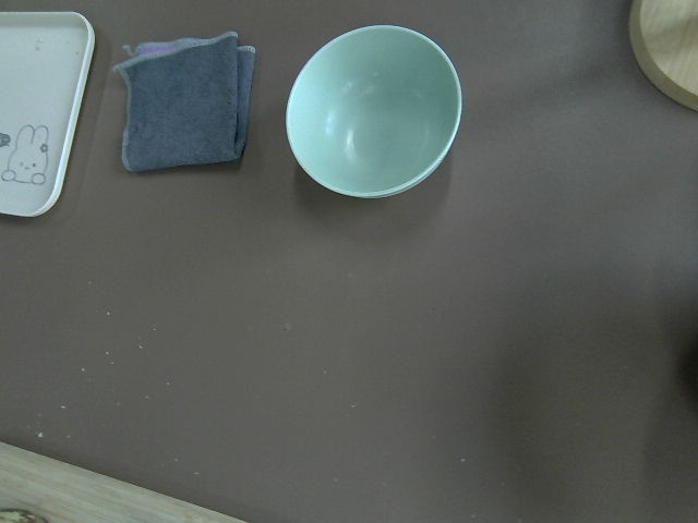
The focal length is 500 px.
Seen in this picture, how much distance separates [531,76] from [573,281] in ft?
0.55

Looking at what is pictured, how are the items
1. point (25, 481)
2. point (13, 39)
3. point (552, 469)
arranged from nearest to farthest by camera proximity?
1. point (552, 469)
2. point (25, 481)
3. point (13, 39)

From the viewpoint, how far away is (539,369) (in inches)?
14.58

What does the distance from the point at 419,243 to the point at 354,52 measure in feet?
0.52

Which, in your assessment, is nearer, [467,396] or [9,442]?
[467,396]

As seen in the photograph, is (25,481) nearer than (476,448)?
No

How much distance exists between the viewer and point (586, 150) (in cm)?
38.4

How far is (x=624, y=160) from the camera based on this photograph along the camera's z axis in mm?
376

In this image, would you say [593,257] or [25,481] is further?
[25,481]

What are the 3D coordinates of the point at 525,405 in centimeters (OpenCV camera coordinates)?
(12.8, 10.7, 36.9)

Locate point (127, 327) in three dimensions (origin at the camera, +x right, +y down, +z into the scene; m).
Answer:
(-0.208, 0.063, 0.469)

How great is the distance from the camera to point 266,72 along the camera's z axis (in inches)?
18.48

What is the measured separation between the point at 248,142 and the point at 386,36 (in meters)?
0.16

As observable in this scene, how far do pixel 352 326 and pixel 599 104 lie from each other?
258mm

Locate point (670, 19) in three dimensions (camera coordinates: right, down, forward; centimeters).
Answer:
(23.8, -17.9, 37.3)

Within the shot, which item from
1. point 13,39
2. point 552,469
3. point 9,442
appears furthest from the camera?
point 13,39

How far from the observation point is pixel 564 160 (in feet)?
1.27

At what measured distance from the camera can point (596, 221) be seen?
375 mm

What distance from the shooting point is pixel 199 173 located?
0.47 m

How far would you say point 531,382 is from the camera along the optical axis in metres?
0.37

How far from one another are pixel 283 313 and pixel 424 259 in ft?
0.42

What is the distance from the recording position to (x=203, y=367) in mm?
442
